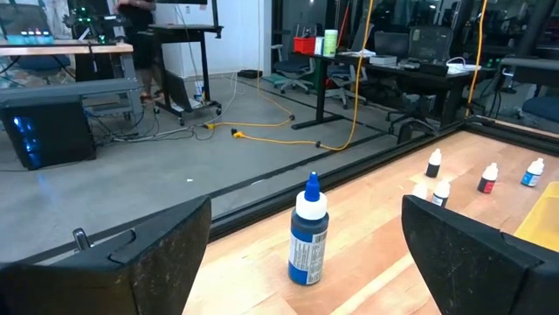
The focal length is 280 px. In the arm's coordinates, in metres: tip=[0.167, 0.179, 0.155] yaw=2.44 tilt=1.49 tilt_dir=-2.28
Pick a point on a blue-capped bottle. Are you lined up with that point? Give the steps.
Blue-capped bottle: at (309, 215)
Where the gripper would land if lowered straight down: below the picture
Gap right in the picture ≈ 0.018 m
Gap up in the picture ≈ 0.111 m
Picture right, in the arm's axes = (cos(yaw), sin(yaw)) = (cos(2.44), sin(2.44)) = (-0.764, 0.645)
Picture up, in the arm's axes = (-sin(yaw), cos(yaw)) = (-0.645, -0.764)
Move = gap right × picture right + gap up × picture up = 0.018 × (-0.764, 0.645) + 0.111 × (-0.645, -0.764) = (-0.085, -0.073) m
Target = tip + move = (0.167, 0.179) + (-0.085, -0.073) = (0.082, 0.106) m
Length of the move = √((-0.085)² + (-0.073)²) = 0.112 m
Lined up (within 0.02 m)? 0.112 ≥ 0.02, so no
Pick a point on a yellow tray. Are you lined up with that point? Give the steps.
Yellow tray: at (540, 220)
Where the gripper would land if lowered straight down: below the picture
Gap right in the picture ≈ 0.279 m
Gap up in the picture ≈ 0.160 m
Picture right, in the arm's axes = (cos(yaw), sin(yaw)) = (cos(2.44), sin(2.44)) = (-0.764, 0.645)
Picture up, in the arm's axes = (-sin(yaw), cos(yaw)) = (-0.645, -0.764)
Move = gap right × picture right + gap up × picture up = 0.279 × (-0.764, 0.645) + 0.160 × (-0.645, -0.764) = (-0.316, 0.058) m
Target = tip + move = (0.167, 0.179) + (-0.316, 0.058) = (-0.149, 0.237) m
Length of the move = √((-0.316)² + 0.058²) = 0.321 m
Lined up (within 0.02 m)? 0.321 ≥ 0.02, so no
